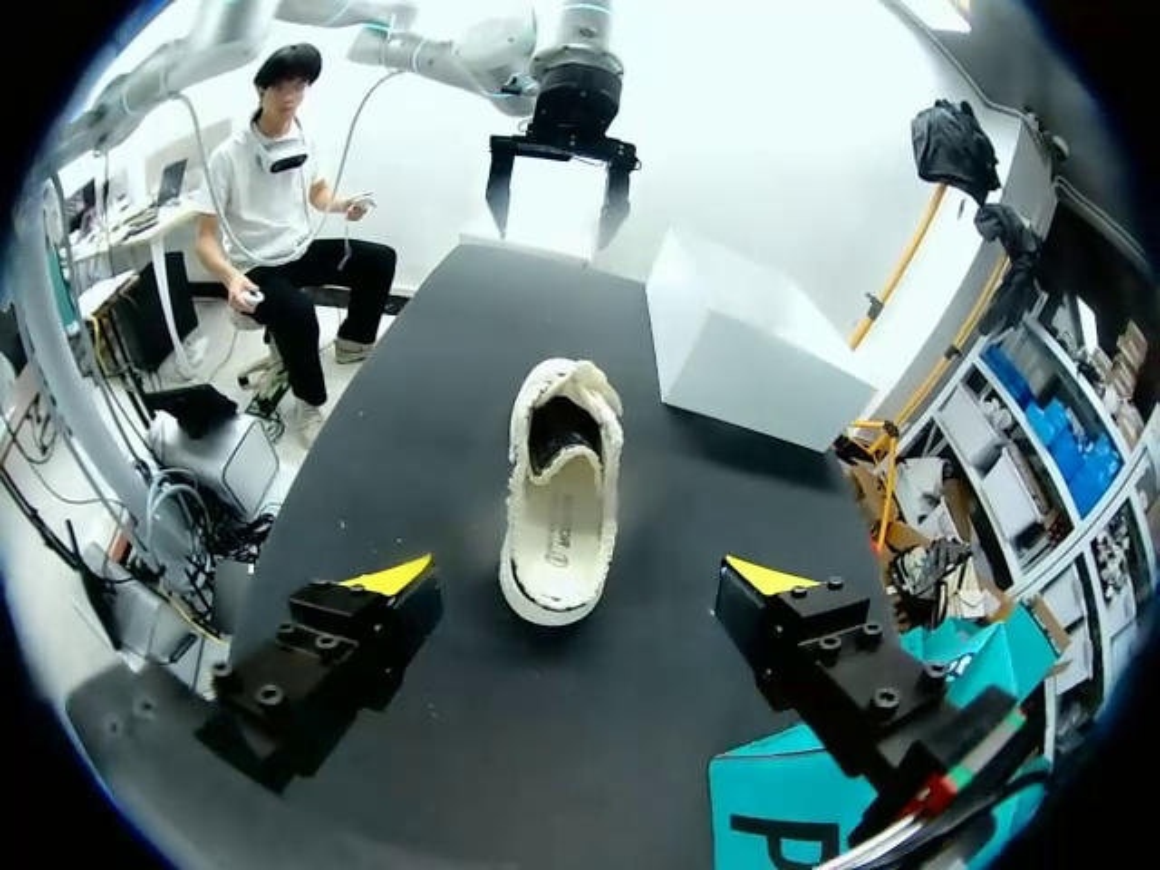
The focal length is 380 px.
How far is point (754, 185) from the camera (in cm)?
115.2
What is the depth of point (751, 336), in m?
0.391
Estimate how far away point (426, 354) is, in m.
0.422
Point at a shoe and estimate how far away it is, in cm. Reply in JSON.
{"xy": [559, 492], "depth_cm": 31.4}
